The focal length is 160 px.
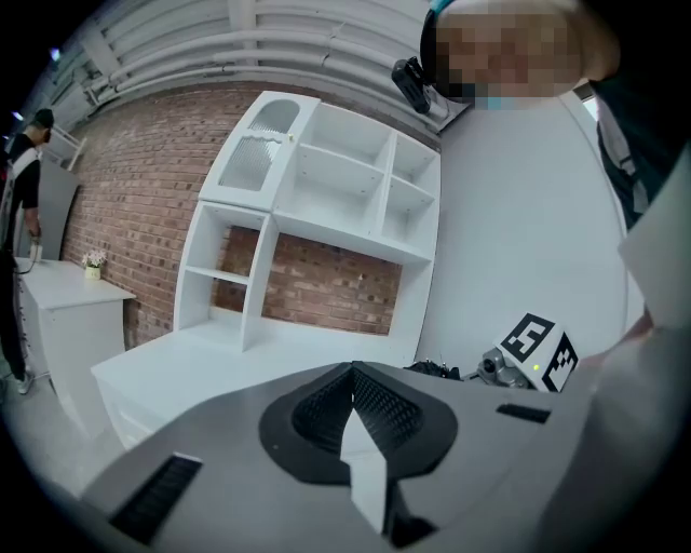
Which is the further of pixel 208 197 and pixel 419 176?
pixel 419 176

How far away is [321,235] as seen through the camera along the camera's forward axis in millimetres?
686

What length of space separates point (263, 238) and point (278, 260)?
307 mm

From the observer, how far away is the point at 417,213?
0.832 meters

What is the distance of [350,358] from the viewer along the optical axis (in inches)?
26.77

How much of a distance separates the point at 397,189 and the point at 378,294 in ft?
1.925

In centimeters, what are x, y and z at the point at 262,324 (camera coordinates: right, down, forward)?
(-40.2, 22.0, 71.1)

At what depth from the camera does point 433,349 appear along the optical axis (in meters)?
0.925

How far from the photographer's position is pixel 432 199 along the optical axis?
0.707 metres

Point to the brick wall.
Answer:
[141,174]

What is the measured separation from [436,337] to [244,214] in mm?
1196

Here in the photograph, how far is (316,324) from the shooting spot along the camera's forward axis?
86.4cm

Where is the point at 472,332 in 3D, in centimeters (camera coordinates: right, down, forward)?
(65.8, 28.2, 71.1)

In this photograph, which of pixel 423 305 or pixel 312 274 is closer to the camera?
pixel 423 305

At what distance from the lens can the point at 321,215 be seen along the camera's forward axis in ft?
2.603

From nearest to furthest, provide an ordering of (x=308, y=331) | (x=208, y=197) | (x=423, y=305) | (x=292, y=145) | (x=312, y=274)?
(x=208, y=197)
(x=292, y=145)
(x=423, y=305)
(x=308, y=331)
(x=312, y=274)

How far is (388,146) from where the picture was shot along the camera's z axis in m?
0.667

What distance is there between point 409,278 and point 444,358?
0.537 meters
